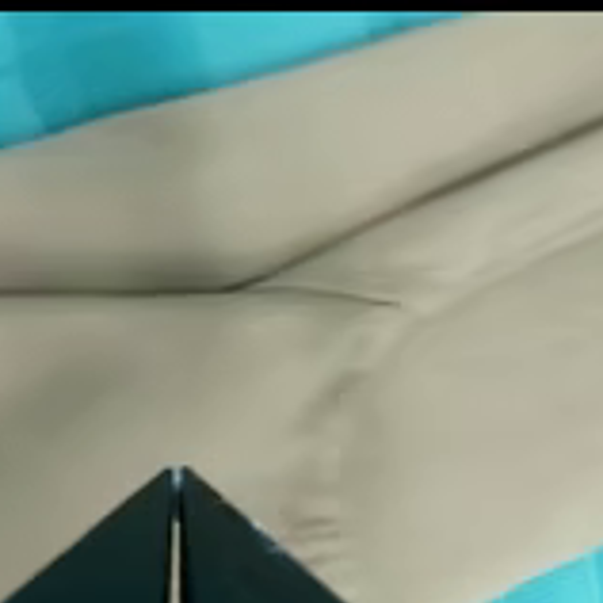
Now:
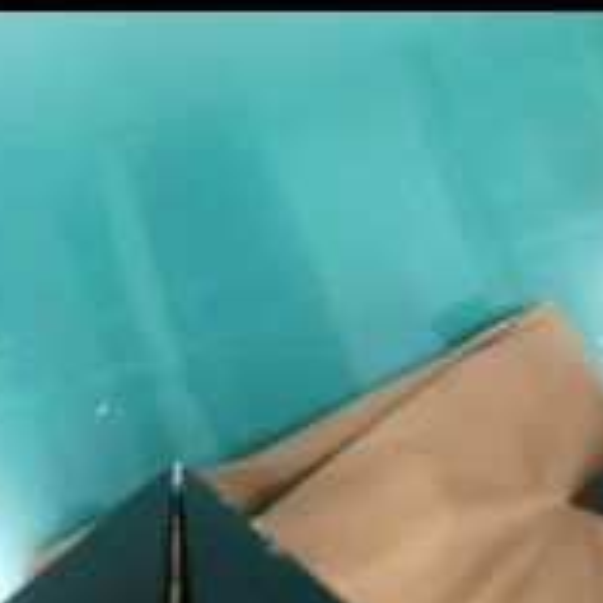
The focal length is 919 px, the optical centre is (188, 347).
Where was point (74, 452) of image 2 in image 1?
out of view
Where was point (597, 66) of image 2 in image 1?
out of view
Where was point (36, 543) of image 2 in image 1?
out of view
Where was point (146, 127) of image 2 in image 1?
out of view
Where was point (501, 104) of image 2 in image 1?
out of view
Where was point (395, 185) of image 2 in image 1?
out of view
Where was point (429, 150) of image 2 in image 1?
out of view
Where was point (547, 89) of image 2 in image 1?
out of view
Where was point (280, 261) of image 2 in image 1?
out of view
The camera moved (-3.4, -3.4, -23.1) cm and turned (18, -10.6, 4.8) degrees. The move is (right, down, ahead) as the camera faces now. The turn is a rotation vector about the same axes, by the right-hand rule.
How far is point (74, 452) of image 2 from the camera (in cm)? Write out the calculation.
Same point in image 1: out of view, so can't triangulate
Estimated depth ≈ 48.9 cm
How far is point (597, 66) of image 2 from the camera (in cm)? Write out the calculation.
Same point in image 1: out of view, so can't triangulate
Estimated depth ≈ 56.4 cm
